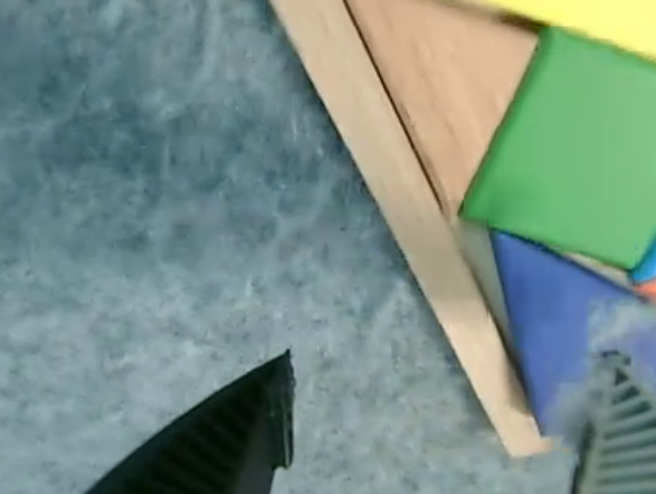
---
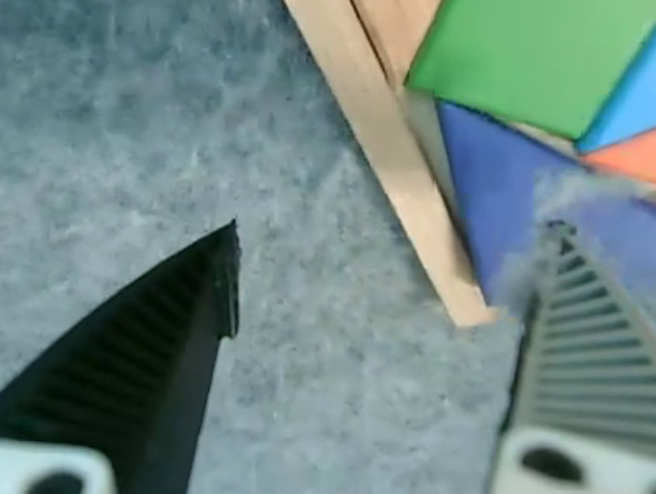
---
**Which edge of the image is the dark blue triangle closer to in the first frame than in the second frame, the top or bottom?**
bottom

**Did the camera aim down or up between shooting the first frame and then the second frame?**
down

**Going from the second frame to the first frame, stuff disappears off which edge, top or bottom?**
bottom

